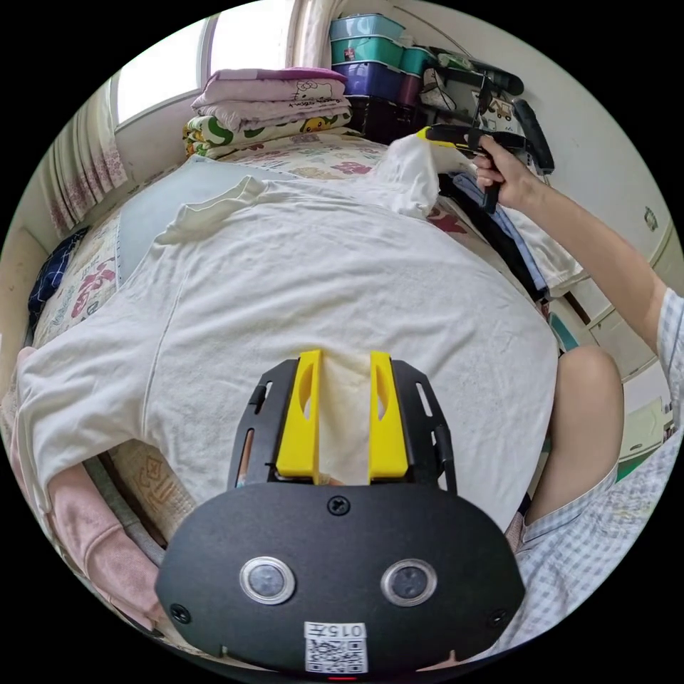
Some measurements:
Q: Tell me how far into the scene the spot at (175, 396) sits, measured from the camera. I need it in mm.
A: Roughly 212 mm
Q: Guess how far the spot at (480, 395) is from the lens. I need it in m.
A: Roughly 0.265 m
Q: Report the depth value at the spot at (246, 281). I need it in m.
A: Roughly 0.308 m
